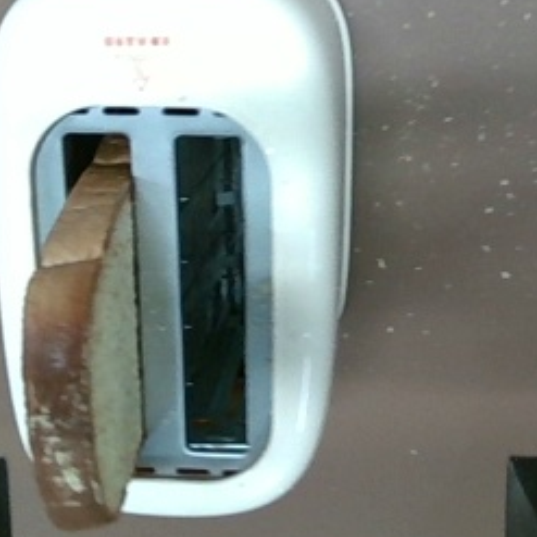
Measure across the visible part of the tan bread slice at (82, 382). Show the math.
True span ≈ 11.1 cm
Edge pixels: (74, 185), (88, 524)
Apparent span = √((88 − 74)² + (524 − 185)²) = 339 px
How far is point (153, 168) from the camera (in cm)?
30.9
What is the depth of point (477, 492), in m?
0.51
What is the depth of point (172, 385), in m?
0.33
